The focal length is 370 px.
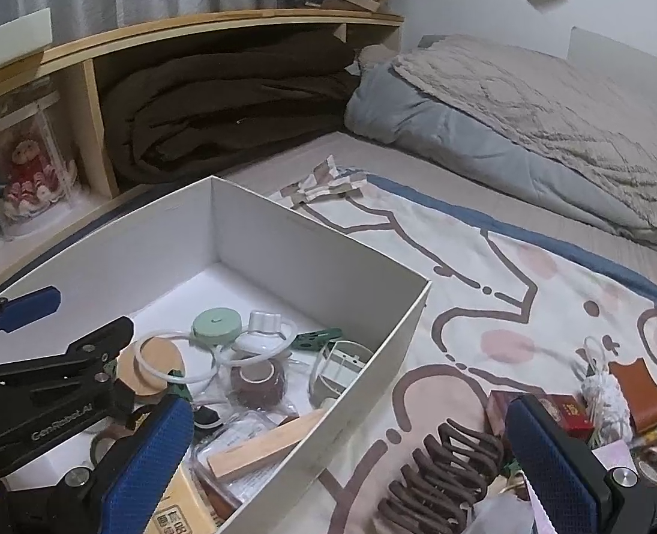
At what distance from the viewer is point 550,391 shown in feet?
0.997

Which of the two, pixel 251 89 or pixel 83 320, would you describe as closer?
pixel 83 320

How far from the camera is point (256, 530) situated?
0.176 m

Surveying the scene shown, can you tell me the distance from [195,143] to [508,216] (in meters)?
0.550

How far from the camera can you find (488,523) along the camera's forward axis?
17.6cm

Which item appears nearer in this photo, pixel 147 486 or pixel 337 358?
pixel 147 486

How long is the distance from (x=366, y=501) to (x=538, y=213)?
620mm

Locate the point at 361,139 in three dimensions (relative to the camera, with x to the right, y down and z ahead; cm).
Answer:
(7.6, -30.4, 84.8)

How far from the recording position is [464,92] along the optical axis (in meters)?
0.703

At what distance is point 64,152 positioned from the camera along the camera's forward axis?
50.9cm

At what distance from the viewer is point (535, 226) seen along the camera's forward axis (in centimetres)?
59.0

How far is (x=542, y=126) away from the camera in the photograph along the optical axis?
0.651 meters

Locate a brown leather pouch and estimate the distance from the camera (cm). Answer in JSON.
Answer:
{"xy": [639, 395], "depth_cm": 24.8}

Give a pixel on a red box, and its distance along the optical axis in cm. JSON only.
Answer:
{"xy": [564, 413], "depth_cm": 24.7}

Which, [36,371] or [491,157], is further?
[491,157]

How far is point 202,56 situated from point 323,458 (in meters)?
0.601

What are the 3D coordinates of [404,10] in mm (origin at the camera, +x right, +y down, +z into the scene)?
(239, -878, 1024)

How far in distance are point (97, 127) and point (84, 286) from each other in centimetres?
32.9

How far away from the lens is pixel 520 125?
2.193 feet
